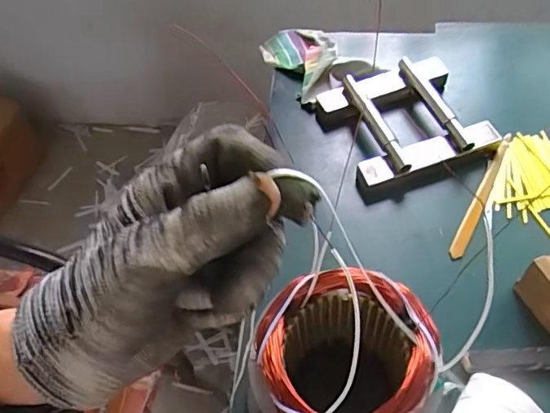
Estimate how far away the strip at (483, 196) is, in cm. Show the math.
Opposite edges: (511, 135), (451, 259)
True size ≈ 17.9 cm
Apparent size = √((511 − 451)² + (259 − 135)²) = 138 px
Focal length ≈ 510 px
Distance from the camera = focal length × true size / apparent size = 510 × 17.9 / 138 = 66.2 cm
